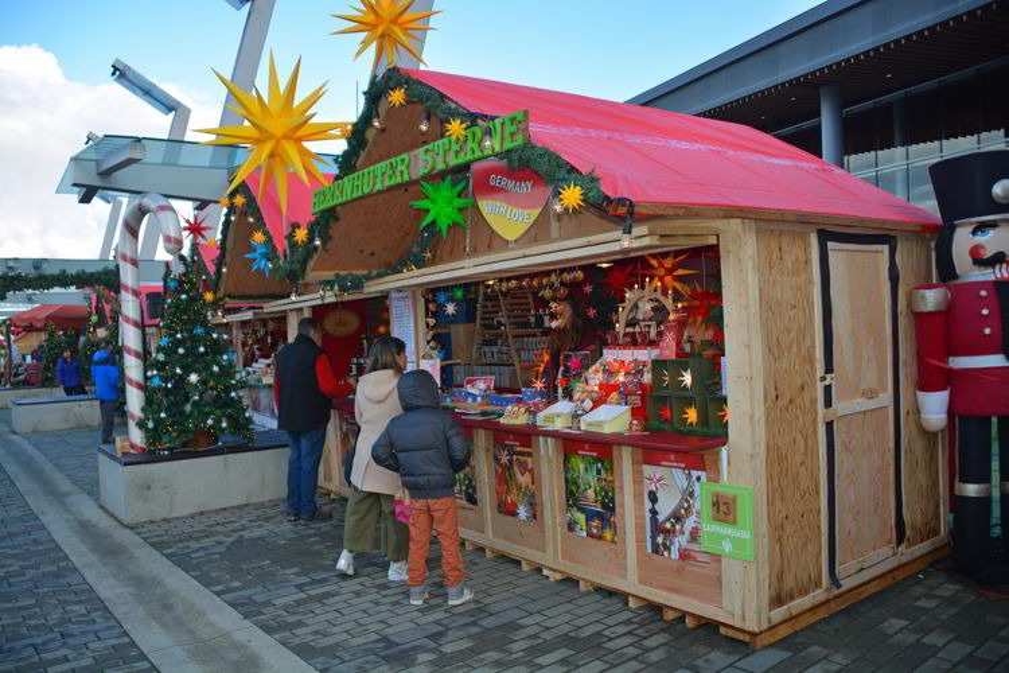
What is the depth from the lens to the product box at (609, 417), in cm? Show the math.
Edge pixels: (580, 419), (631, 418)
True size across the line of sight ~ 33.6 cm
Size in pixels = sqrt((631 - 580)**2 + (419 - 418)**2) = 51 px
Focal length ~ 740 px
Distance = focal length * true size / size in pixels = 740 * 33.6 / 51 = 487.5 cm
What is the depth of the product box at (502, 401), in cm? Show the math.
Edge pixels: (487, 402), (522, 399)
True size across the line of sight ~ 30.7 cm
Size in pixels = sqrt((522 - 487)**2 + (402 - 399)**2) = 35 px
Distance = focal length * true size / size in pixels = 740 * 30.7 / 35 = 649.1 cm
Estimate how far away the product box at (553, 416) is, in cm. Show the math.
Edge pixels: (536, 414), (573, 414)
True size across the line of sight ~ 26.0 cm
Size in pixels = 573 - 536 = 37 px
Distance = focal length * true size / size in pixels = 740 * 26.0 / 37 = 520.0 cm
